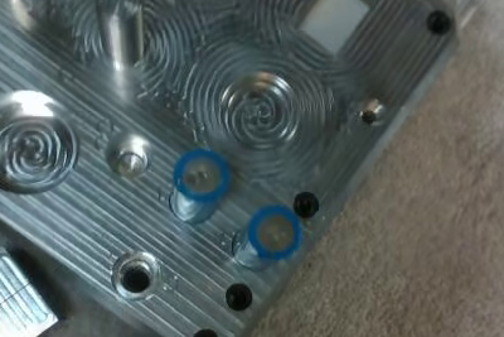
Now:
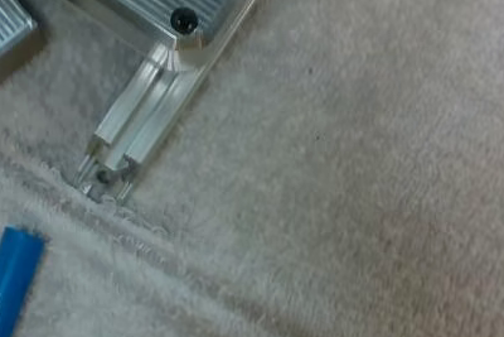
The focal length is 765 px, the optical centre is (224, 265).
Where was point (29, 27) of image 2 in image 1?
[50, 321]
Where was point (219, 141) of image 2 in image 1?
out of view
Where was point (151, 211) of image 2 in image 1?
out of view
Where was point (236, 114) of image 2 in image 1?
out of view
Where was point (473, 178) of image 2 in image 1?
out of view
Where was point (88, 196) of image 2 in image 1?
out of view
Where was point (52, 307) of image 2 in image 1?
out of view
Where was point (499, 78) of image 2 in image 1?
out of view
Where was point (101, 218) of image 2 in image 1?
out of view
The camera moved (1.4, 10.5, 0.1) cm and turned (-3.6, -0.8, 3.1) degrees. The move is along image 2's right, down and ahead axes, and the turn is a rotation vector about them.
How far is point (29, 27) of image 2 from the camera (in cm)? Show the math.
Same point in image 1: (50, 321)
Lens distortion: small
Corrected for the turn = (50, 321) rotated by (3.6, 0.8, -3.1) degrees = (64, 282)
Shift in y = 282 - 27 = 255 px
Pixels from centre = 282 - 265 = 17 px
Depth = (focal length * move down - pixels from centre * move ahead) / shift = (765 * 10.5 - 17 * 0.1) / 255 = (8032.5 - 1.7) / 255 = 8030.8 / 255 = 31.5 cm
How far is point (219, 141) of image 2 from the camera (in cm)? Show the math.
Same point in image 1: out of view, so can't triangulate
Estimated depth: about 35.5 cm
